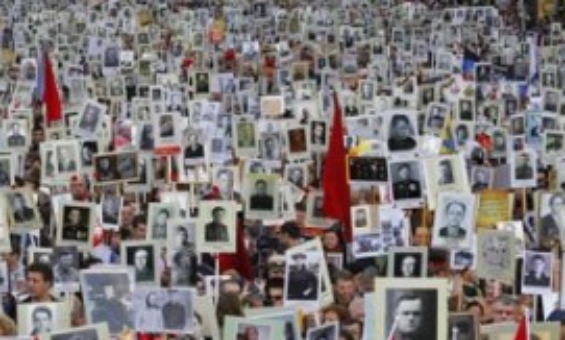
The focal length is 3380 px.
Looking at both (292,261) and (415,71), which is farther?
(415,71)

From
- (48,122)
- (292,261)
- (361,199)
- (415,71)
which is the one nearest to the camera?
(292,261)

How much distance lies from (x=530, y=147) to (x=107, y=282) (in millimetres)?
11912

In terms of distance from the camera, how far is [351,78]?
152 feet

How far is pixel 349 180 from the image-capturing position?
25.8m

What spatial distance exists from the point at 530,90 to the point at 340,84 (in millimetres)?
4563

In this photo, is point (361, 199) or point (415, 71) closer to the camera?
point (361, 199)

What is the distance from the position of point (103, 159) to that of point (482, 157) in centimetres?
430

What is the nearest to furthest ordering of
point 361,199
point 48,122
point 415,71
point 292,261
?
point 292,261, point 361,199, point 48,122, point 415,71

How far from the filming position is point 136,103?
34859mm

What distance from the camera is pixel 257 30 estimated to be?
68.3m

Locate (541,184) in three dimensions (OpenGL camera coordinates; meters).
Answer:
(2.19, -0.12, -28.75)

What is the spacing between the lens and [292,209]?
2637cm

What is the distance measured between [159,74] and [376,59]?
559 cm

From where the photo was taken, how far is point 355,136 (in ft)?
103

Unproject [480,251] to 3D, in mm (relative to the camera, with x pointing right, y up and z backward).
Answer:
(1216, -500, -20795)

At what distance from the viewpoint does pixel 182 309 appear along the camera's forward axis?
1711 cm

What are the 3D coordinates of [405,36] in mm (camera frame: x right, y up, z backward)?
(2173, 2359, -59873)

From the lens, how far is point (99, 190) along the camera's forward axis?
90.4ft

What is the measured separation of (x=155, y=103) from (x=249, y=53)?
1946 cm

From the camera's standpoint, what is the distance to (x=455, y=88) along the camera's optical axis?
3653 centimetres

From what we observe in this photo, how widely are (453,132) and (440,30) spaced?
30.5 metres

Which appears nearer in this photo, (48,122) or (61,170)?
(61,170)
